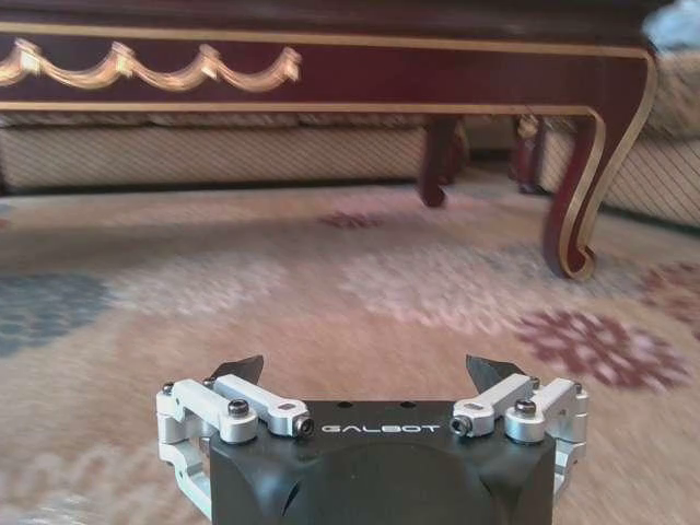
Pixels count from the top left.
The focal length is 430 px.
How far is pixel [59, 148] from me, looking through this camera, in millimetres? 1561 mm
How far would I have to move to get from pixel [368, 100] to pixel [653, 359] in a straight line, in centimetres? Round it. 53 cm
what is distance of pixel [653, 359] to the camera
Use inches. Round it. 22 in
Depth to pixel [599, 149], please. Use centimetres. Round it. 75 cm
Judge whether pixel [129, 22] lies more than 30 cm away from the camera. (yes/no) yes
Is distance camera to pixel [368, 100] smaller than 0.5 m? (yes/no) no
